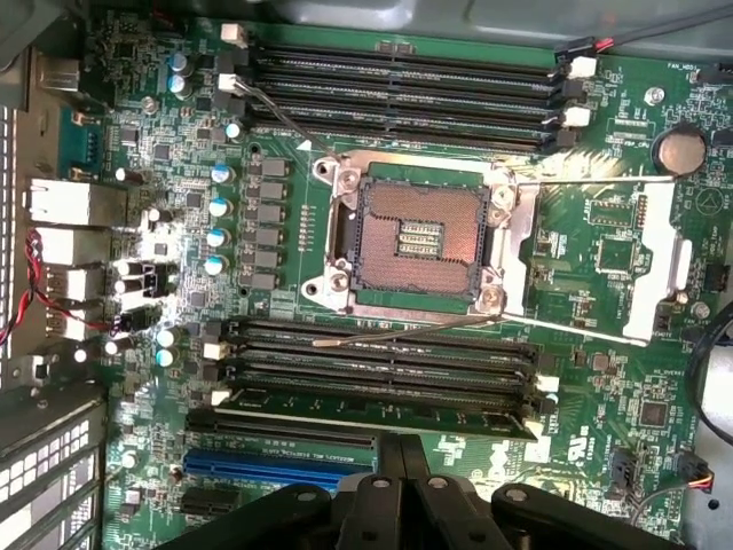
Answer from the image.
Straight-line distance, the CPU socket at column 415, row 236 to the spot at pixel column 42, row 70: 16.9 cm.
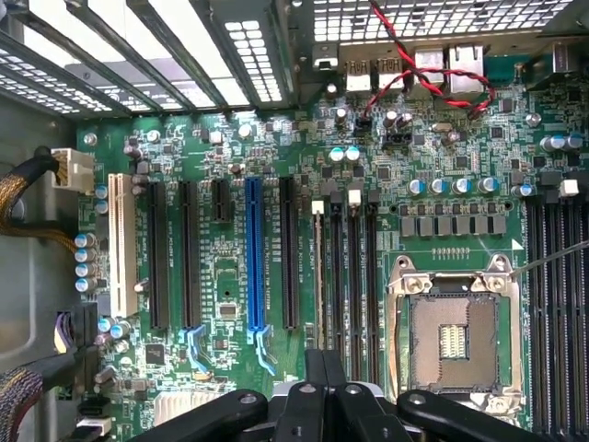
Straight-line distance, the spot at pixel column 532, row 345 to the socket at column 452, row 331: 4.7 cm.
